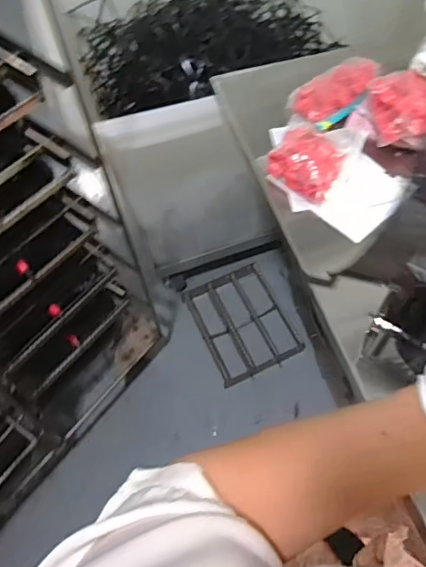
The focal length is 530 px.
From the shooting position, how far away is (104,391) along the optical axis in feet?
4.686

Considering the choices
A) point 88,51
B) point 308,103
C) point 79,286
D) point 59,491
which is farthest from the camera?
point 88,51

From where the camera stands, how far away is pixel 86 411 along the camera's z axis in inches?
55.91

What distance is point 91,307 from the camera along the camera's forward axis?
1.290 metres

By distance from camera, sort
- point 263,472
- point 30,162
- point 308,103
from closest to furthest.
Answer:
point 263,472, point 308,103, point 30,162

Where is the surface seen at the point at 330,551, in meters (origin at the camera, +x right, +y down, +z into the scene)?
(0.115, 0.257, 0.512)

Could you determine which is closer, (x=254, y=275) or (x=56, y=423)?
(x=56, y=423)

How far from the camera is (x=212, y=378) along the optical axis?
1465 mm

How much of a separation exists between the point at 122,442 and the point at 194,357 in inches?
10.91

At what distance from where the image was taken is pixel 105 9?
5.056 ft

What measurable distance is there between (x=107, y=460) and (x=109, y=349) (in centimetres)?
29.8

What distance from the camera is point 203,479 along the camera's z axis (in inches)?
13.95

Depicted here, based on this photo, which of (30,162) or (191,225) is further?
(191,225)

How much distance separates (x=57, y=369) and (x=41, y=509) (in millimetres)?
352

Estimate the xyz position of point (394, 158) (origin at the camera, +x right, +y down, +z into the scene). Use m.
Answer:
(0.277, -0.191, 0.766)

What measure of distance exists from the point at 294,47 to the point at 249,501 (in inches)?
61.58

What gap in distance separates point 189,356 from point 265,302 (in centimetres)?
26.6

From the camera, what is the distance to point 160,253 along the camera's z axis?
143.7 centimetres

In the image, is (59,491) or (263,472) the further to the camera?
(59,491)

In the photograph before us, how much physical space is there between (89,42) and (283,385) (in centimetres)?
112.6

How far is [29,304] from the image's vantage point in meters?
1.092

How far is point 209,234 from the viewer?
4.691 ft

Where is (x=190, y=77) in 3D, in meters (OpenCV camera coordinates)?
(-0.051, -0.497, 1.254)
